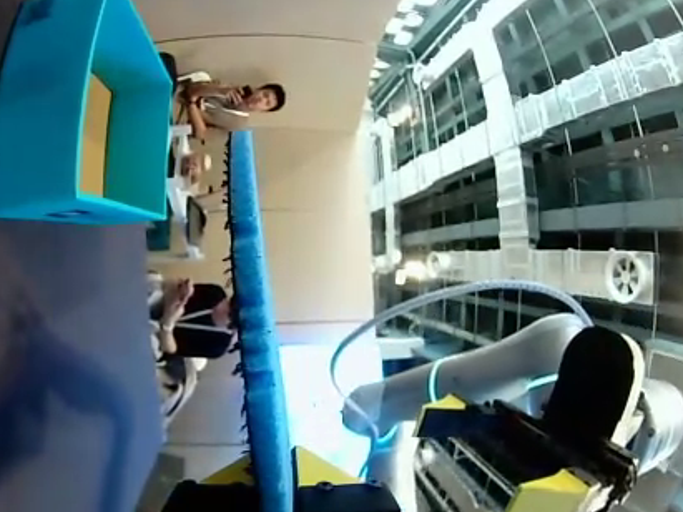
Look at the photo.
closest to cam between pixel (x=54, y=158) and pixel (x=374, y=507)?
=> Pixel (x=374, y=507) is closest.
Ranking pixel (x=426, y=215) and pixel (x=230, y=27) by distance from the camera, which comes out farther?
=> The farther one is pixel (x=426, y=215).
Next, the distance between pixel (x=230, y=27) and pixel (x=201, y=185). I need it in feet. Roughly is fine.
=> roughly 4 ft
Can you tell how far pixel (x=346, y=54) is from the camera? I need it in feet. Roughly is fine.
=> Around 7 ft.
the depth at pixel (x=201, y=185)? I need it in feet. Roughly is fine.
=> Depth: 6 ft.
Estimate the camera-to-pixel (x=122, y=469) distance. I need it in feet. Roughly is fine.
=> Roughly 2 ft from the viewpoint.
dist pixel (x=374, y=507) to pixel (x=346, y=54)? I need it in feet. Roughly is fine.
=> ~8 ft
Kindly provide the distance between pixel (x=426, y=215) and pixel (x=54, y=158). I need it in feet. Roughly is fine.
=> Estimated: 20 ft.
